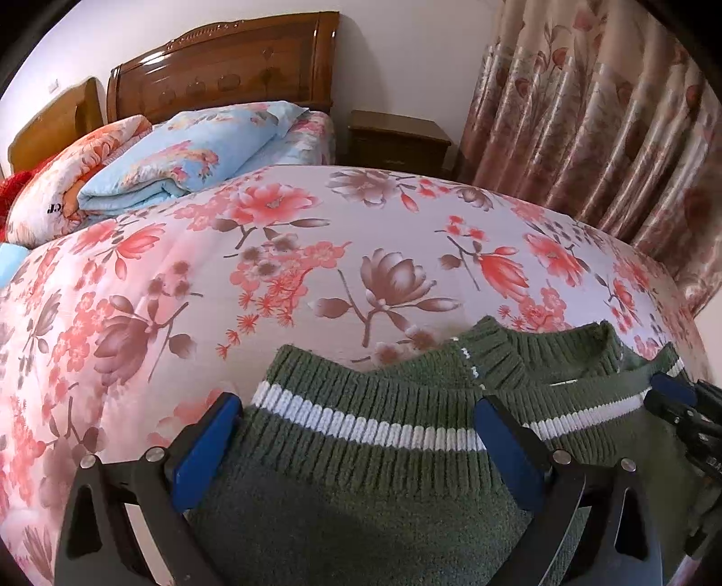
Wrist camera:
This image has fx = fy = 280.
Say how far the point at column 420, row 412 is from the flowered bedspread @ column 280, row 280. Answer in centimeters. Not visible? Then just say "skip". 12.1 centimetres
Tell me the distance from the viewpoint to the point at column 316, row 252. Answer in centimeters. 19.8 centimetres
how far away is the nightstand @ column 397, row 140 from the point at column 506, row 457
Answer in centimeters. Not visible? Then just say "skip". 128.7 centimetres
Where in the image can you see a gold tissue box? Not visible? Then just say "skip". skip
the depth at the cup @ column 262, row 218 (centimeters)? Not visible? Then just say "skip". skip
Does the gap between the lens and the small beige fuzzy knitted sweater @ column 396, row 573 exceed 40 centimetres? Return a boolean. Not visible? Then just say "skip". skip
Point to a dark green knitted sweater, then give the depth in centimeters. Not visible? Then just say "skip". column 361, row 487, 8.6 centimetres
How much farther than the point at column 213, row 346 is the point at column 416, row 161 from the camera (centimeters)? 104.0 centimetres
